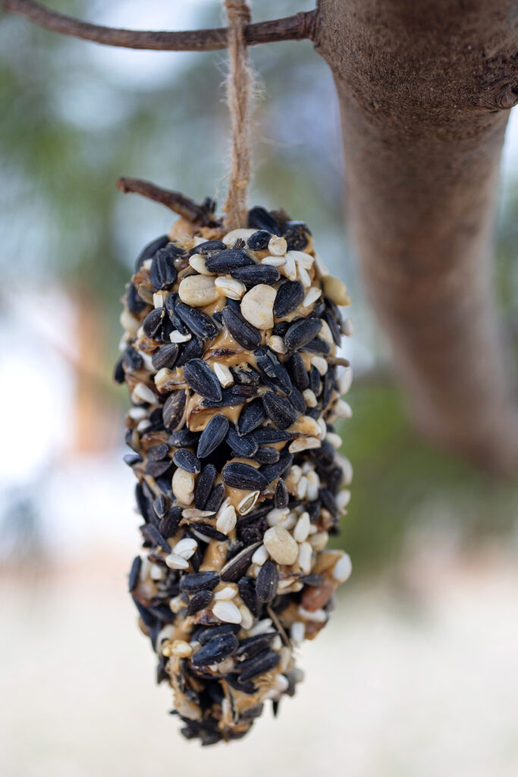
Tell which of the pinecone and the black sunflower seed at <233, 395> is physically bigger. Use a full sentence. Regardless of how they appear in the image, the bigger of the black sunflower seed at <233, 395> and the pinecone is the pinecone.
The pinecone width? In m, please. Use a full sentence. The physical width of the pinecone comes out to 0.051m.
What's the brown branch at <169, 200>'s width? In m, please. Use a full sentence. The true width of the brown branch at <169, 200> is 0.004m.
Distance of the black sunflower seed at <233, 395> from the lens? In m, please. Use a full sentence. The black sunflower seed at <233, 395> appears at a camera distance of 0.236m.
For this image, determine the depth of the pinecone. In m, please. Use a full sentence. The depth at the pinecone is 0.237m.
